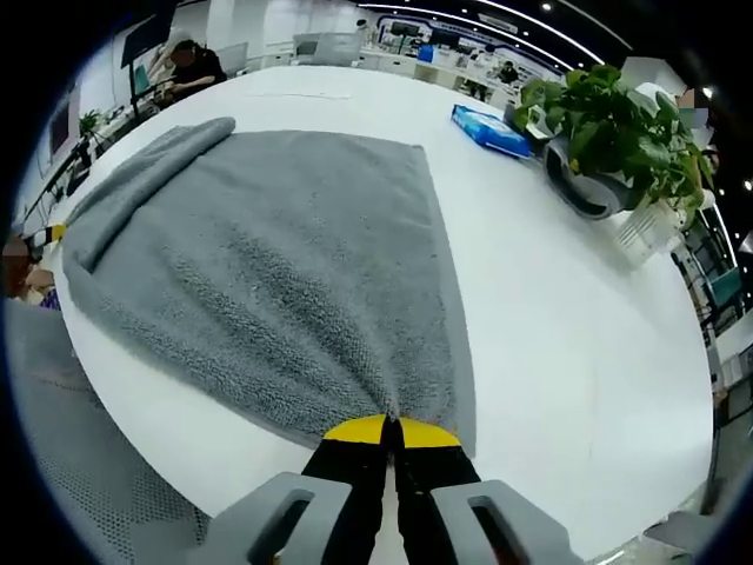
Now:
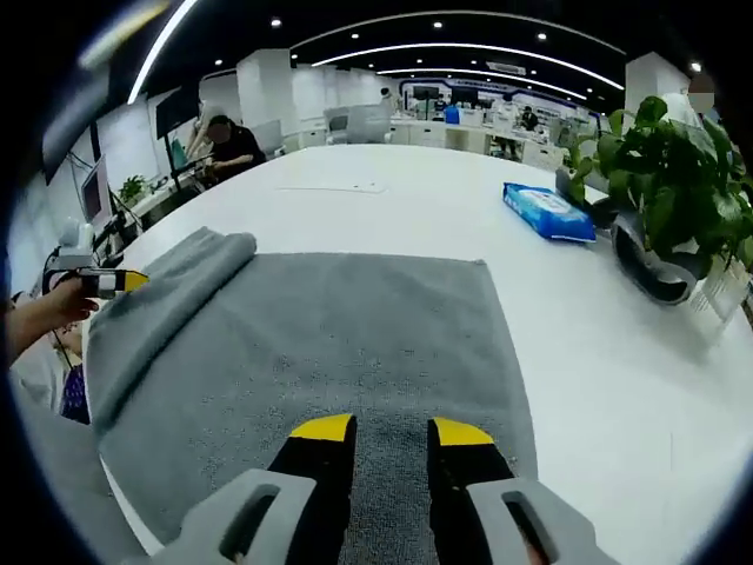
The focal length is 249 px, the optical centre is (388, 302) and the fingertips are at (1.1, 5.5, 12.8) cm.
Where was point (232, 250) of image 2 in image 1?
[216, 127]
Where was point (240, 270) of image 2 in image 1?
[219, 142]
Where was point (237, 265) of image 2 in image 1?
[217, 139]
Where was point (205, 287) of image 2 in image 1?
[190, 153]
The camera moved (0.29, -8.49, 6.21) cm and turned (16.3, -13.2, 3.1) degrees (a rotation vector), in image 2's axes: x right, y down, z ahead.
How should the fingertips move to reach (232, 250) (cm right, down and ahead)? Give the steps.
In image 1: (216, 127)
Lens distortion: too large to triangulate
Estimated depth ≈ 24.9 cm
Right of the camera ≈ -18.5 cm
Down from the camera ≈ -6.3 cm
From the fingertips = (right, down, depth) - fingertips = (-18.5, -6.3, 24.9) - (1.1, 5.5, 12.8) = (-19.6, -11.8, 12.1) cm
Would the fingertips close on that exact spot? no
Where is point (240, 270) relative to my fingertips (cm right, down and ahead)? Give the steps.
In image 1: (219, 142)
Lens distortion: too large to triangulate
Estimated depth ≈ 25.7 cm
Right of the camera ≈ -17.6 cm
Down from the camera ≈ -3.9 cm
From the fingertips = (right, down, depth) - fingertips = (-17.6, -3.9, 25.7) - (1.1, 5.5, 12.8) = (-18.7, -9.4, 12.9) cm
Would the fingertips close on that exact spot? no
